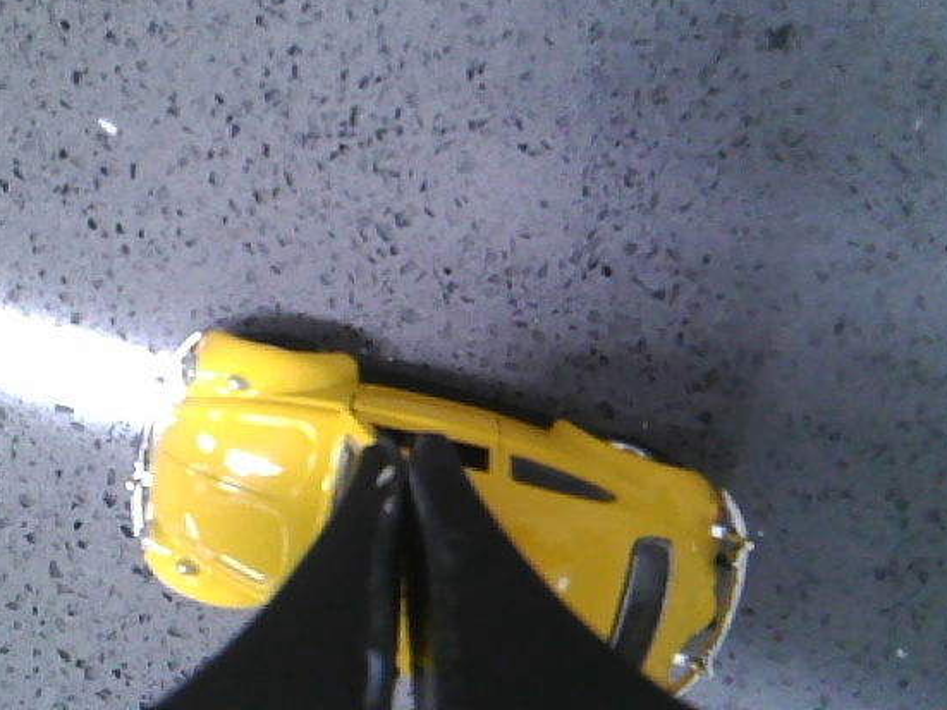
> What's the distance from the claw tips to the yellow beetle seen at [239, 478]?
4.0 centimeters.
